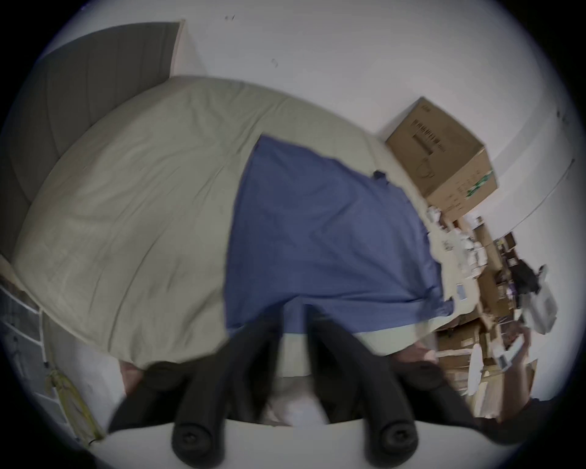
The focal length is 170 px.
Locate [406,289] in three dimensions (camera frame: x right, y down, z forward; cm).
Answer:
(26.2, 12.4, 33.4)

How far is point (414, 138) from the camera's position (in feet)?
2.71

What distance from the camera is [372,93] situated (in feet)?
2.53

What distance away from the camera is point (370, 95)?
0.79 metres

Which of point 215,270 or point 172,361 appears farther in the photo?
point 215,270

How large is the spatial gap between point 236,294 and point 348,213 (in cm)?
28.4

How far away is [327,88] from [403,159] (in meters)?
0.65

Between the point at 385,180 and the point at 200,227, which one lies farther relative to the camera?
the point at 385,180

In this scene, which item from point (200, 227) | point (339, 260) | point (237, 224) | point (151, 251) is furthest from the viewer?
point (339, 260)

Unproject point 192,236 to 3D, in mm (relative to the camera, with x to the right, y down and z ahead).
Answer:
(-137, 2, 210)

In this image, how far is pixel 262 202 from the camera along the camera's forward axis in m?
0.29

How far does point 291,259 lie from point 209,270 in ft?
0.39

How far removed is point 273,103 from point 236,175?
1.590 feet

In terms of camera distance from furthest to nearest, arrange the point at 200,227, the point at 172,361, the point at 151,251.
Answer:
the point at 200,227 → the point at 151,251 → the point at 172,361

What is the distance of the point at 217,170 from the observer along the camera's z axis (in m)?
0.28

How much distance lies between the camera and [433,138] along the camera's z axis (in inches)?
27.26

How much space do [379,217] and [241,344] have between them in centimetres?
44.9

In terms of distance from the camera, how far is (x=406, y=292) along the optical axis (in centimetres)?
32.9

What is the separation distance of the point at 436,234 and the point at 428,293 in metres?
0.42

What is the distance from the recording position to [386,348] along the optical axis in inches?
9.79

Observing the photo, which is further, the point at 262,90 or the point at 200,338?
the point at 262,90

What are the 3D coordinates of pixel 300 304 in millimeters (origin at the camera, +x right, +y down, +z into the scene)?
(10, 94, 222)

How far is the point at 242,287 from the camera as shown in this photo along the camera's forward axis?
20.6 cm
